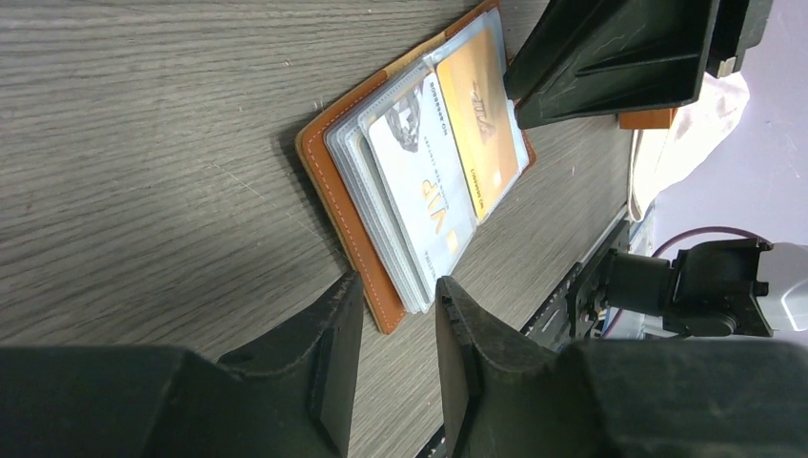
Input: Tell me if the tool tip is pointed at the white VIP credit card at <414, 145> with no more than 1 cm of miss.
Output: no
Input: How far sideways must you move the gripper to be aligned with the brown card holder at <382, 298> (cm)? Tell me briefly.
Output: 0.7 cm left.
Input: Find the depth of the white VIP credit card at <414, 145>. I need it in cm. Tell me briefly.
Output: 16.9 cm from the camera.
